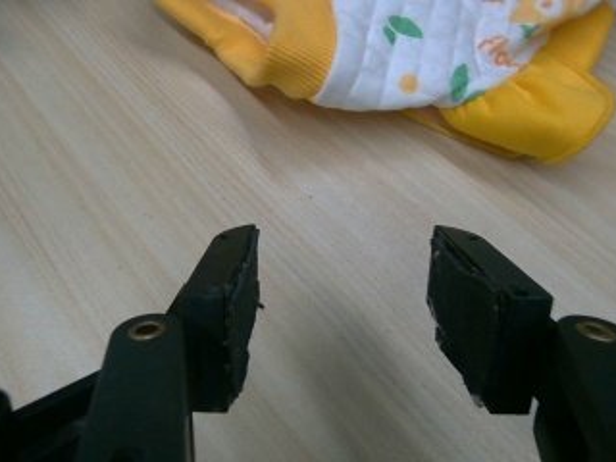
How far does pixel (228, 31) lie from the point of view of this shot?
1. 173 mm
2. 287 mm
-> 1
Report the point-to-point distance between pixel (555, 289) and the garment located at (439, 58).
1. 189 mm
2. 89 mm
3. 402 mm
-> 2
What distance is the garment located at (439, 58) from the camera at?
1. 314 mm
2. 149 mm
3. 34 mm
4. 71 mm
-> 2
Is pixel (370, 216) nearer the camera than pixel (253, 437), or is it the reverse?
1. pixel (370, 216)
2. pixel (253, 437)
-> 2
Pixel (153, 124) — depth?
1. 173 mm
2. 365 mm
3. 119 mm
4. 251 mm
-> 1
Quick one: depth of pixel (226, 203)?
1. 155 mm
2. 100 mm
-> 1
